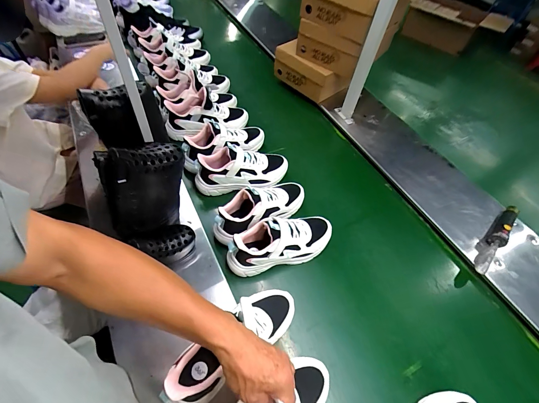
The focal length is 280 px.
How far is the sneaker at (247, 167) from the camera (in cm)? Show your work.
Opposite edges: (194, 178), (287, 161)
Actual size across the line of sight ≈ 26.0 cm
Size in the image = √((287 − 194)² + (178 − 161)²) = 95 px
Depth = focal length × actual size / size in the image = 280 × 26.0 / 95 = 76.6 cm
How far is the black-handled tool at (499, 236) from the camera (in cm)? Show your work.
Opposite edges: (517, 209), (474, 269)
Actual size across the line of sight ≈ 18.7 cm
Size in the image = √((517 − 474)² + (269 − 209)²) = 74 px
Depth = focal length × actual size / size in the image = 280 × 18.7 / 74 = 70.8 cm
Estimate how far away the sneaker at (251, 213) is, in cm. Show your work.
Opposite edges: (213, 229), (303, 188)
Actual size across the line of sight ≈ 24.4 cm
Size in the image = √((303 − 213)² + (229 − 188)²) = 99 px
Depth = focal length × actual size / size in the image = 280 × 24.4 / 99 = 69.0 cm
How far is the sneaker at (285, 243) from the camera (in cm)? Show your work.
Opposite edges: (226, 256), (332, 228)
Actual size across the line of sight ≈ 25.0 cm
Size in the image = √((332 − 226)² + (256 − 228)²) = 110 px
Depth = focal length × actual size / size in the image = 280 × 25.0 / 110 = 63.6 cm
